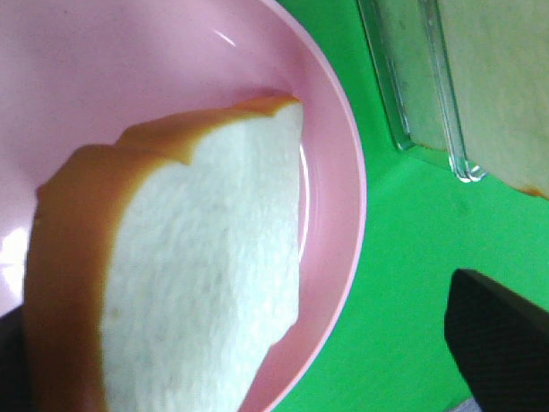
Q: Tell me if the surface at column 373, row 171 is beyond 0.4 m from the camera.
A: no
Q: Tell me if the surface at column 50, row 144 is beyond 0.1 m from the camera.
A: yes
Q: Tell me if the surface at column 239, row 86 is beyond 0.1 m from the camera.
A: yes
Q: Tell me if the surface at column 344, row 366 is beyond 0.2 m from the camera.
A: yes
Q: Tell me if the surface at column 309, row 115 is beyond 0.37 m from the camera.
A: no
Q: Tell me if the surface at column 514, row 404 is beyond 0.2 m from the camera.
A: no
